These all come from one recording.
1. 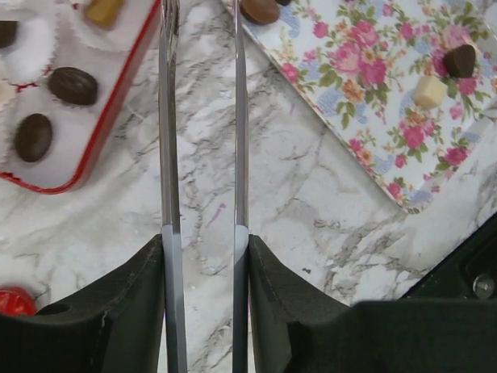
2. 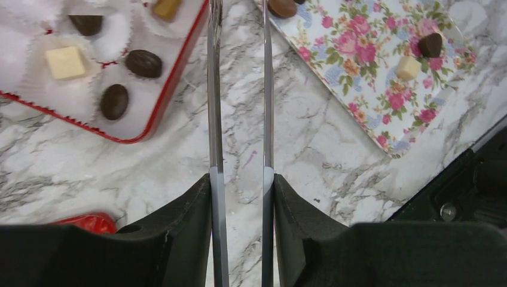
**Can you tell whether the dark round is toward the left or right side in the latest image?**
left

